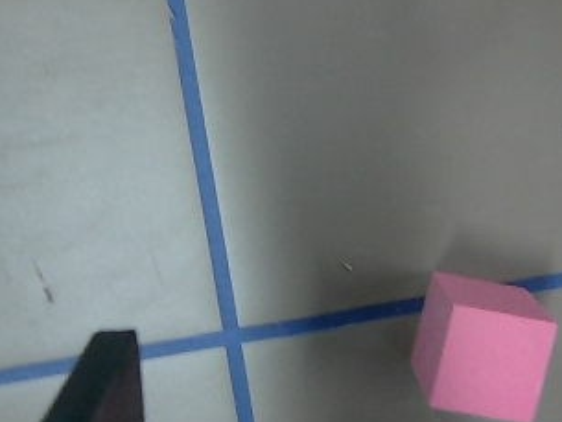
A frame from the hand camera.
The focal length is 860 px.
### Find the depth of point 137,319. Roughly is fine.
Its depth is about 52 centimetres.

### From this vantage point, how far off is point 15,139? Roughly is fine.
I'd say 49 centimetres.

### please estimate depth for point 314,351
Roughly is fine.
About 52 centimetres.

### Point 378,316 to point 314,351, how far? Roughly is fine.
The distance is about 4 centimetres.

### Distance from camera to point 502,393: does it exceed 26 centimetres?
Yes.

